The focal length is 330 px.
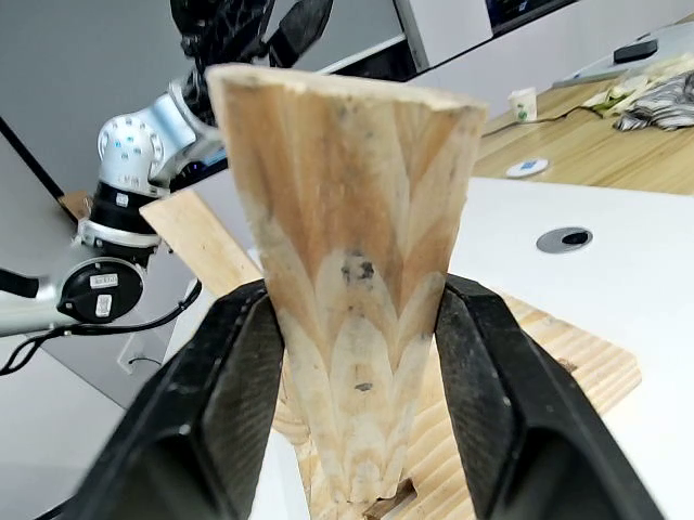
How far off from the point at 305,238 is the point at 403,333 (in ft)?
0.117

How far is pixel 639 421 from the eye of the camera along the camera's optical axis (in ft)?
0.704

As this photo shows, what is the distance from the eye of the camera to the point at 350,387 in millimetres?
93

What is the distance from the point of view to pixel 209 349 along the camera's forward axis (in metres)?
0.061

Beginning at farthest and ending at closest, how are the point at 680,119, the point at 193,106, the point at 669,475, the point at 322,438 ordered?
the point at 680,119 > the point at 193,106 > the point at 669,475 > the point at 322,438

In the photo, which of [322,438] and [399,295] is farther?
[322,438]

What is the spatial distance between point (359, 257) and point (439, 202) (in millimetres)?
19

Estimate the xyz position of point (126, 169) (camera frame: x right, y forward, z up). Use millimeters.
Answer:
(-209, 303, 94)

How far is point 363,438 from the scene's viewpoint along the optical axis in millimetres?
112

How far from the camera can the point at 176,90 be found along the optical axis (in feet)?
0.974

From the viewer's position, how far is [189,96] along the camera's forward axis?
0.963 ft

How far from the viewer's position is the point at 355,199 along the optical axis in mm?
61

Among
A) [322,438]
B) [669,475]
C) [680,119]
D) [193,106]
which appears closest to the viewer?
[322,438]

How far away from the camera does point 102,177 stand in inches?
12.02

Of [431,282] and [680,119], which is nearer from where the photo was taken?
[431,282]

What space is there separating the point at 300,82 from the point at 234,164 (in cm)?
1.9

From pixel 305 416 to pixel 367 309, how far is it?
5.9cm

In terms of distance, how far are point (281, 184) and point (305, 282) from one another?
21 millimetres

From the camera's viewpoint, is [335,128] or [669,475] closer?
[335,128]

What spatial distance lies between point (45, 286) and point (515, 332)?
0.406 m

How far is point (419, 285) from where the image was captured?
7.5 cm

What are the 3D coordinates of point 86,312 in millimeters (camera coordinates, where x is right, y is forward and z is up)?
(-253, 313, -39)

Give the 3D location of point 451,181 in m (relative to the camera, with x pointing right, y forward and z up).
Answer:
(0.020, 0.065, 0.018)
